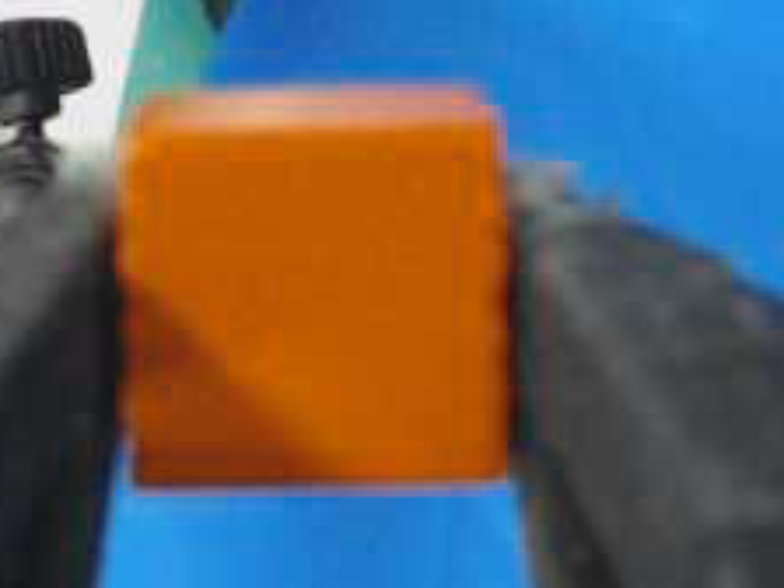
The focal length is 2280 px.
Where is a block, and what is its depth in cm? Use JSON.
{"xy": [313, 288], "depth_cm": 13.3}
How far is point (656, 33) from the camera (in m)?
0.398
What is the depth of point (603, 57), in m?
0.399
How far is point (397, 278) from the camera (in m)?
0.133
